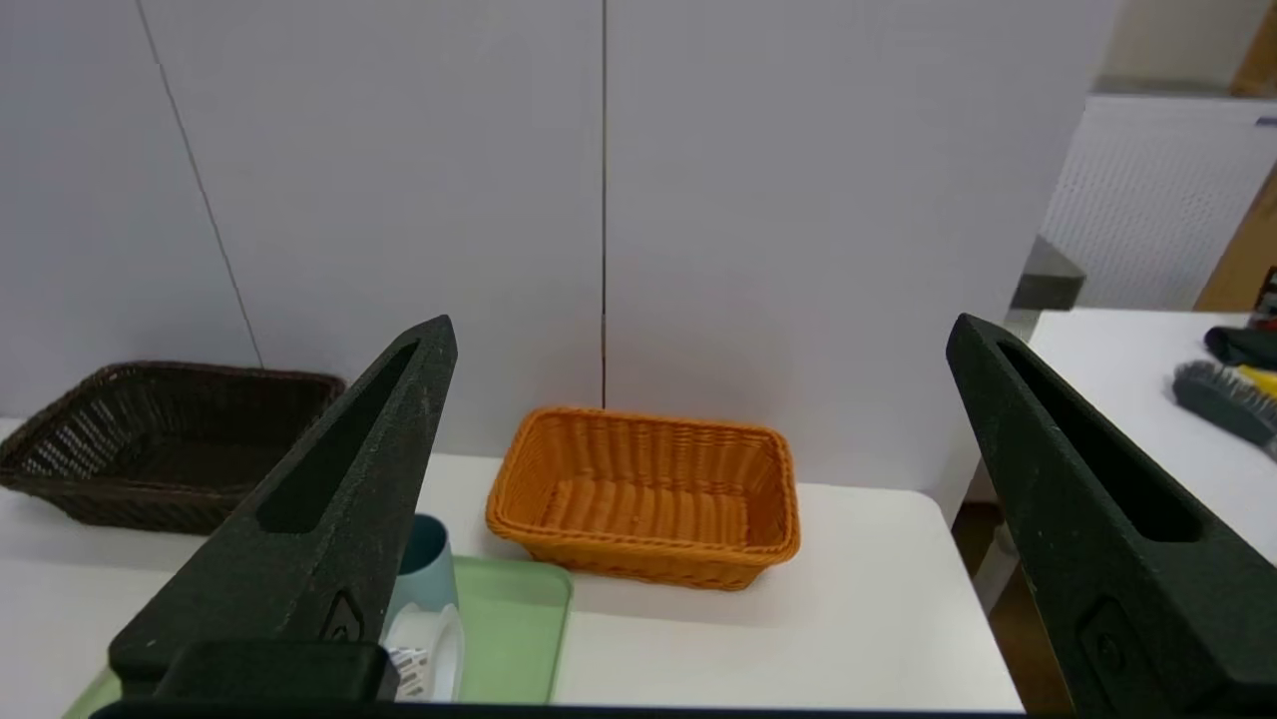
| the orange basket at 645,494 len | 29.6 cm. |
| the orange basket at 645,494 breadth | 18.0 cm. |
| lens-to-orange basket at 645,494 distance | 73.8 cm. |
